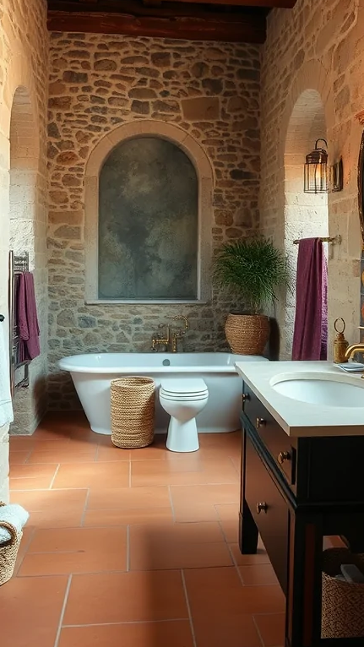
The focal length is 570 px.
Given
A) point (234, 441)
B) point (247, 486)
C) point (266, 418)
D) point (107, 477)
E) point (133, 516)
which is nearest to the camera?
point (266, 418)

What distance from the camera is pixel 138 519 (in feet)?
10.7

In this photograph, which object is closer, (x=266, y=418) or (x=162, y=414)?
(x=266, y=418)

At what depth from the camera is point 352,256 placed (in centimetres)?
309

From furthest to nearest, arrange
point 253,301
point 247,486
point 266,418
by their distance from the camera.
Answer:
point 253,301 → point 247,486 → point 266,418

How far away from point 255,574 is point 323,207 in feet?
10.0

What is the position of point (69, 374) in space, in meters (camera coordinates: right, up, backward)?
(-1.07, -0.48, -5.56)

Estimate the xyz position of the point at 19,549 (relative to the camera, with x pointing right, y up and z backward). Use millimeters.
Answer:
(-812, -1122, -2971)

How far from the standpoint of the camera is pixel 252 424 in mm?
2601

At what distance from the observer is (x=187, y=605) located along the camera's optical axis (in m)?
2.49

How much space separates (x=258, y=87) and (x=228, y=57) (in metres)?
0.42

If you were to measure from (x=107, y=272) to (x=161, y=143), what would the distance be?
1.43 meters

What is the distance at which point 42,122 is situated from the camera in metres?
5.10

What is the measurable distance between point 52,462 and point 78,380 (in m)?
0.80

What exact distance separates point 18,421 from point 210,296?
2164mm

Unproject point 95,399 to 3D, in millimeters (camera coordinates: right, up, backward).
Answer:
(-712, -615, -4788)

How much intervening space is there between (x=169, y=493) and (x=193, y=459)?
666mm

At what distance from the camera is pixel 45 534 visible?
311 centimetres

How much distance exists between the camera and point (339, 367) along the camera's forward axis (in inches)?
105

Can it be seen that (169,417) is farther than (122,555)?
Yes

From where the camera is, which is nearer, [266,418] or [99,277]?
[266,418]

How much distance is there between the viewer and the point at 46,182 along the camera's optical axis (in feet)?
17.6

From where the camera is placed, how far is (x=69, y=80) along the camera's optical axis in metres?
5.40
